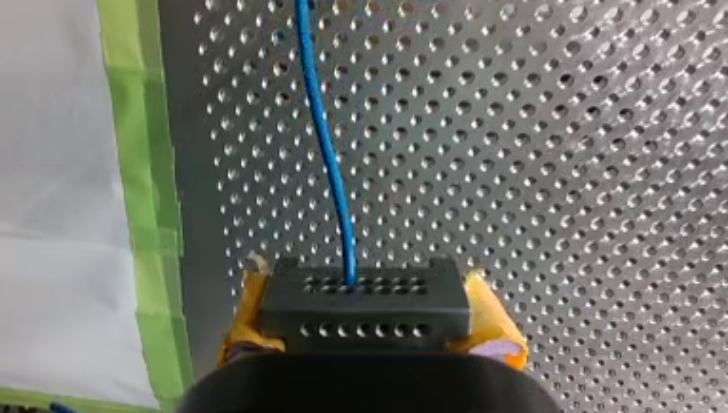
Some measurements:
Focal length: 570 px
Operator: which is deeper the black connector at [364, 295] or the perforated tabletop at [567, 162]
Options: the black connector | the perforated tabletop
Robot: the perforated tabletop
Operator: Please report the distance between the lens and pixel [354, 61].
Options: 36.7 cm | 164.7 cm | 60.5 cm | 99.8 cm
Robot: 36.7 cm
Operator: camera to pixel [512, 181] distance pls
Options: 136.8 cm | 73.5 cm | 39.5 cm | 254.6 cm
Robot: 39.5 cm
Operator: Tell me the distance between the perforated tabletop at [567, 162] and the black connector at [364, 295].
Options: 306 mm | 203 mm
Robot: 306 mm
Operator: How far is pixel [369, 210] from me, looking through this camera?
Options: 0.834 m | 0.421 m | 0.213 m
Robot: 0.421 m
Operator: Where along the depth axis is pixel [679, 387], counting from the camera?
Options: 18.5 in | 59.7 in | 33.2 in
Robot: 18.5 in
